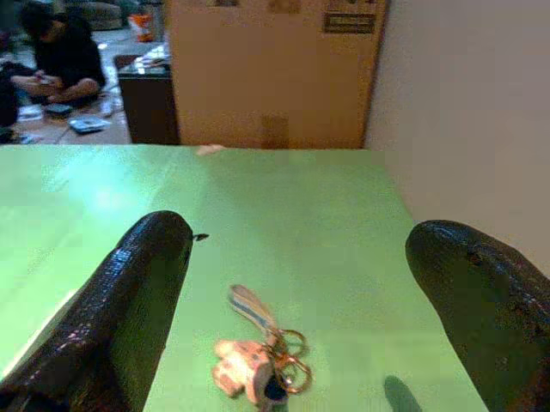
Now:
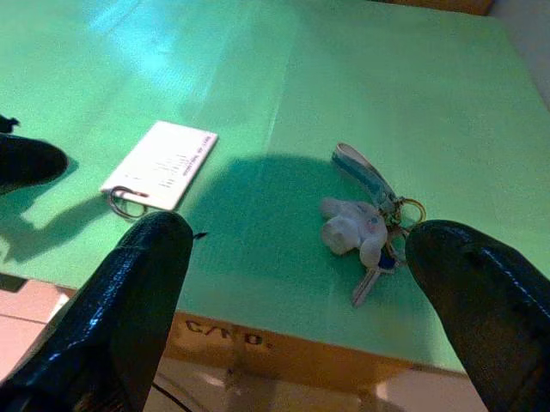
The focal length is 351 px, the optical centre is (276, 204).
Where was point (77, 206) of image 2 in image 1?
out of view
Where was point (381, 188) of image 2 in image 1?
[265, 324]
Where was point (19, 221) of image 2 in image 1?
out of view
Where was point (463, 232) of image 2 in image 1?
on the gripper
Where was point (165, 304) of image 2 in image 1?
on the gripper
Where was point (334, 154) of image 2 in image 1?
[230, 297]
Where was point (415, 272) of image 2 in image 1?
on the gripper
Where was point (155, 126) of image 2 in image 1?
hidden
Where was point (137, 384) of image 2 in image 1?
on the gripper
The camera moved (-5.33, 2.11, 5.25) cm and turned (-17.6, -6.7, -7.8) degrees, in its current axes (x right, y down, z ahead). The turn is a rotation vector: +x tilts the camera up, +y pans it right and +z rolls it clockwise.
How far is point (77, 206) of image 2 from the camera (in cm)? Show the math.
Match in image 1: out of view, so can't triangulate
Depth ≈ 23.6 cm
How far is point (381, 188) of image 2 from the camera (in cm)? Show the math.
Match in image 1: (265, 324)
Lens distortion: small
Without the rotation = (265, 324) rotated by (17.6, 6.7, 7.8) degrees = (298, 212)
Disparity in x = 298 − 381 = -83 px
Pixels from centre = 298 − 276 = 22 px
Depth = (focal length × move right − pixels from centre × move ahead) ÷ disparity = (351 × (-5.33) − 22 × 5.25) ÷ (-83) = (-1870.83 − 115.5) ÷ (-83) = -1986.33 ÷ (-83) = 23.9 cm
